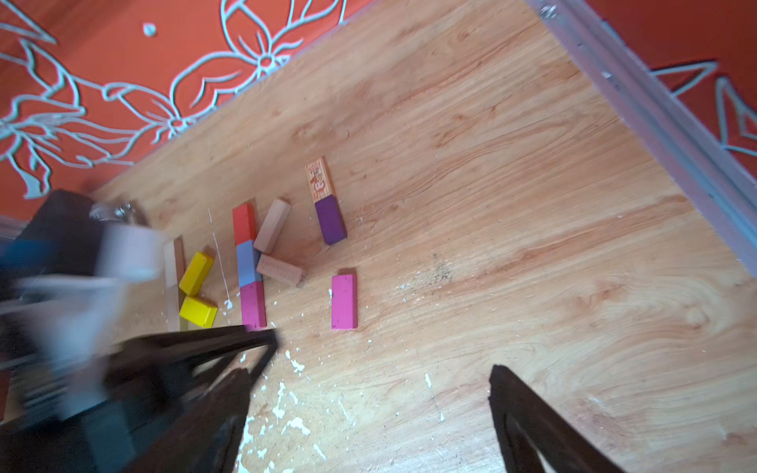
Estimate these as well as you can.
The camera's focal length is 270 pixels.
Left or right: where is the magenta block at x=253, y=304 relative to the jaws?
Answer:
left
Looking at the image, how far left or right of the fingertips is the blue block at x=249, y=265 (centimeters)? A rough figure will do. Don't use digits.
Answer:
eighteen centimetres left
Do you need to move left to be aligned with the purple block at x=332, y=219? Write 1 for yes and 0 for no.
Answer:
1
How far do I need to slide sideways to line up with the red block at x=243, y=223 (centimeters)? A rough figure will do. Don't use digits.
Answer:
twenty centimetres left
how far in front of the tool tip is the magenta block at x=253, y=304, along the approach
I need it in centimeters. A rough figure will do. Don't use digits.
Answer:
twenty-two centimetres
